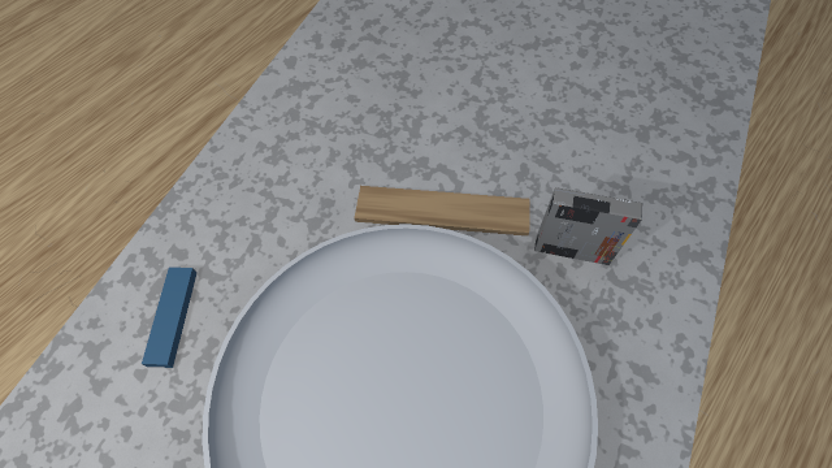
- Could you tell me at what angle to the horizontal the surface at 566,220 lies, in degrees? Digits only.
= 90
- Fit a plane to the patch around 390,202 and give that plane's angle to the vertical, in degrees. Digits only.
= 90
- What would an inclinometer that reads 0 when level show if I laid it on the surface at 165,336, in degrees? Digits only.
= 0
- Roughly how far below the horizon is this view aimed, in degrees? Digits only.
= 61
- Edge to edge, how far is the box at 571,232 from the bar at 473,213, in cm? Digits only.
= 0.5
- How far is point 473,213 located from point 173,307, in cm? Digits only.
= 20.2
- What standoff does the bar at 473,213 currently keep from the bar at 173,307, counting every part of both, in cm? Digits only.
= 10.9
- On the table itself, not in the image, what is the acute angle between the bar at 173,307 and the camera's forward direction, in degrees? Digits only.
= 4
